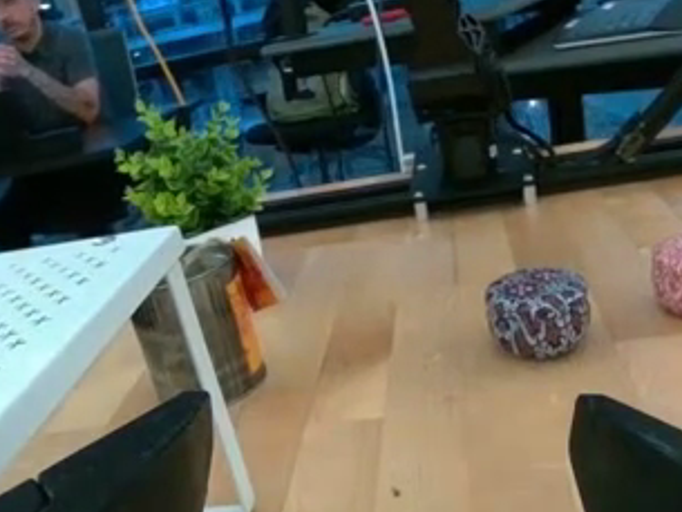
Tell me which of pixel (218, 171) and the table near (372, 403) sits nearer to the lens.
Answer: table near (372, 403)
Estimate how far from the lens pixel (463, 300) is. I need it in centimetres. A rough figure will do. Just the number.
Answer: 56
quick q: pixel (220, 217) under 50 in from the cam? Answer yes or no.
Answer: Yes.
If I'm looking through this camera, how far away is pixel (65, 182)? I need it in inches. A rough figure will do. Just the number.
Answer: 99
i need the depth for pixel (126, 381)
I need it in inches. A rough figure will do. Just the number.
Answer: 21
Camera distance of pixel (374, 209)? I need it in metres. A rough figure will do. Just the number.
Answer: 0.78
